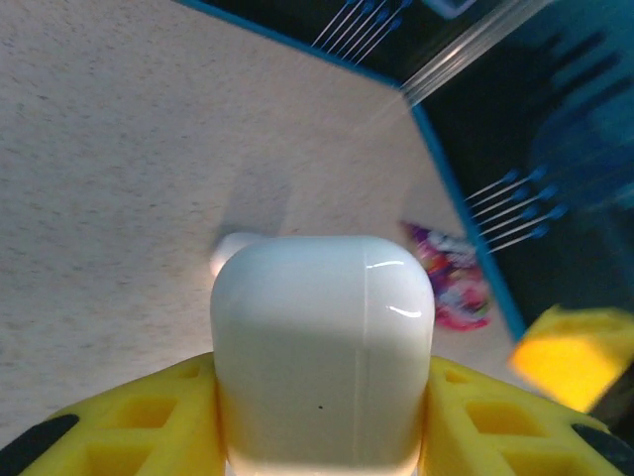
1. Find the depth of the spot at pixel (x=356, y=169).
53.0 cm
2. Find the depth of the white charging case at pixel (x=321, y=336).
6.8 cm
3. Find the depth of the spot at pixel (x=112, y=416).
6.1 cm
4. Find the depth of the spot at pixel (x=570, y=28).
61.8 cm
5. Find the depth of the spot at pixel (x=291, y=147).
45.6 cm
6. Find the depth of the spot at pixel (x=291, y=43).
57.8 cm
